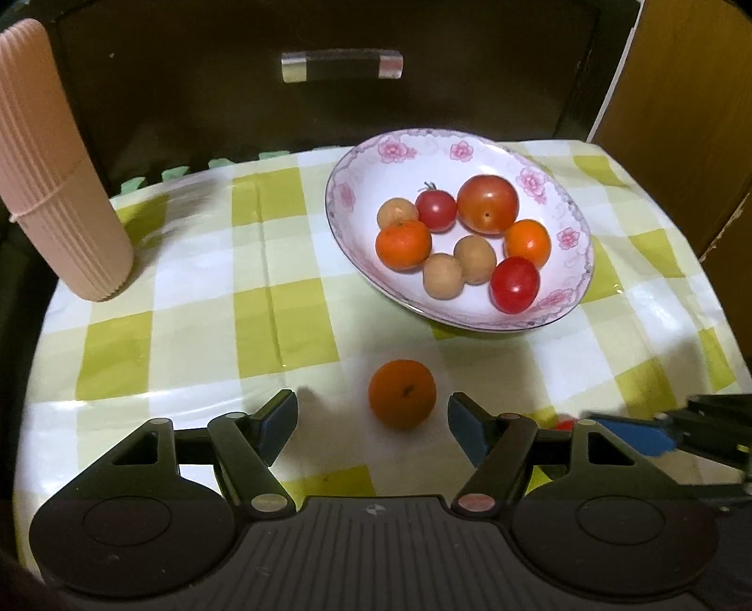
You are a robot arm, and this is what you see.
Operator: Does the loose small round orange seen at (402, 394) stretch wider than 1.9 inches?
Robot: Nope.
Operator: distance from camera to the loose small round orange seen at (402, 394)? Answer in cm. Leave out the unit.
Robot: 15.8
